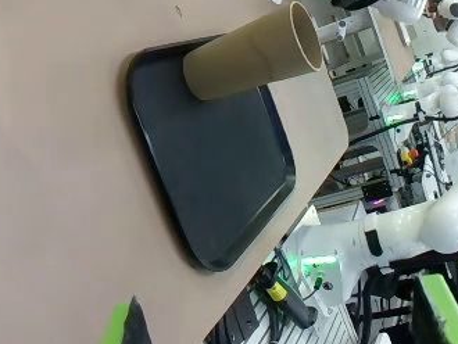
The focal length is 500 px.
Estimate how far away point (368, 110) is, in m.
2.440
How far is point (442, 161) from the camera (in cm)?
282.6
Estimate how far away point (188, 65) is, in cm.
61.1
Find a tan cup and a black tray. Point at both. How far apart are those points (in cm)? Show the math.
Tan cup: pixel (276, 47), depth ≈ 54.9 cm
Black tray: pixel (221, 156), depth ≈ 64.1 cm
Offset in the image plane ≈ 14.6 cm
Depth offset = 64.1 - 54.9 = 9.2 cm
Distance = √(offset in the image plane² + depth offset²) = √(14.6² + 9.2²) = 17.3 cm
